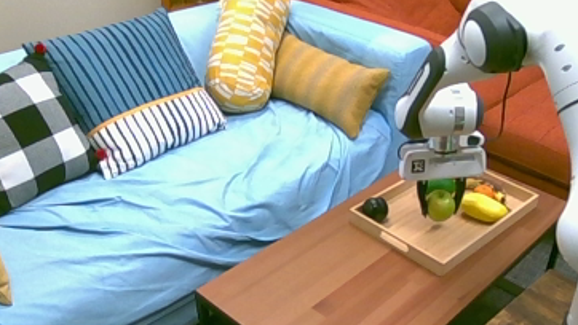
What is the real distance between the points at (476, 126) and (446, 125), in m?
0.067
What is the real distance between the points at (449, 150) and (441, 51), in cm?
32.8
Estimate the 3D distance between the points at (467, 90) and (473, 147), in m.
0.172
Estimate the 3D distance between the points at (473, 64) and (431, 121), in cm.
19.3
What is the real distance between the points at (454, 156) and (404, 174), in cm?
11.9
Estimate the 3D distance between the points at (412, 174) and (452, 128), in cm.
18.5
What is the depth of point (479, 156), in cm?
144.3
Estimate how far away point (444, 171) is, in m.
1.447
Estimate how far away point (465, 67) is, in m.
1.104
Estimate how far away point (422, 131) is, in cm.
127.7
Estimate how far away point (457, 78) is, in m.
1.131
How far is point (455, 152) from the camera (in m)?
1.425
